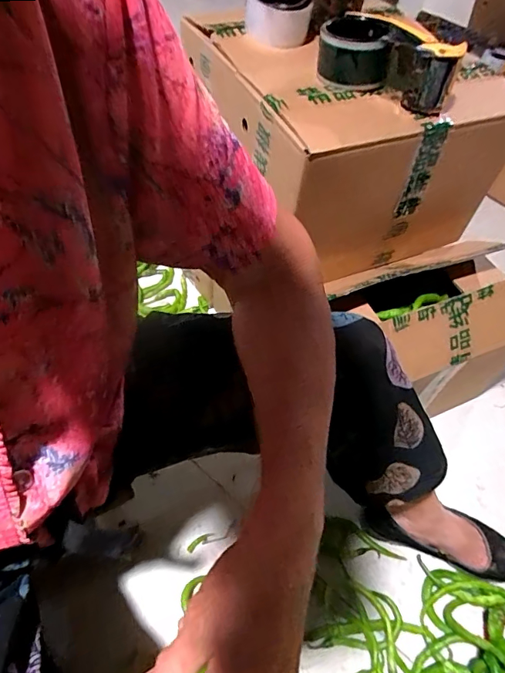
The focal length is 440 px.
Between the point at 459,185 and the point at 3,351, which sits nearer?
the point at 3,351

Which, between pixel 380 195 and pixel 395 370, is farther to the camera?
pixel 380 195

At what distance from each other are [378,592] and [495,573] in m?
0.179

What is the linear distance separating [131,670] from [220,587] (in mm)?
519

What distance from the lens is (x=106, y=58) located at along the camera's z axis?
21.8 centimetres

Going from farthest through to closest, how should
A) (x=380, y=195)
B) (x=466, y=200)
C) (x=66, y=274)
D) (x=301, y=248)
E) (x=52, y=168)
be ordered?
(x=466, y=200)
(x=380, y=195)
(x=301, y=248)
(x=66, y=274)
(x=52, y=168)

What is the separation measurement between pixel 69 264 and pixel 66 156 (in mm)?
60

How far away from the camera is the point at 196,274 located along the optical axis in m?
0.932

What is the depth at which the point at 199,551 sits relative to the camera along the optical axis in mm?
663

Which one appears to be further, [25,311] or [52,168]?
[25,311]

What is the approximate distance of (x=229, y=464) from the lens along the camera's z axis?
0.751 meters

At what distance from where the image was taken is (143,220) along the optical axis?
285mm

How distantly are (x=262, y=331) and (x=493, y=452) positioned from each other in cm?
66.2

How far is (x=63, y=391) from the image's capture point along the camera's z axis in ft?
0.981

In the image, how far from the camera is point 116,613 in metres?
0.680

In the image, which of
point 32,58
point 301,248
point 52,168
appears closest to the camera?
point 32,58

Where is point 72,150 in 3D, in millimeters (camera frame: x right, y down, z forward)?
(-92, -95, 225)

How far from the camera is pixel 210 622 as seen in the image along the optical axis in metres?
0.247

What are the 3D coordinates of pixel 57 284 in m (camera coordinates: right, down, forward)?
(-0.116, -0.031, 0.262)

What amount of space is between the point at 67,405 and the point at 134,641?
20.86 inches

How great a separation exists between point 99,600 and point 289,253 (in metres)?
0.635

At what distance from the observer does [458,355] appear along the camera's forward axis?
0.609m

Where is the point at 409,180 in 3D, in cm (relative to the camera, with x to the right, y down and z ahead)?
(20.4, -20.3, 57.8)
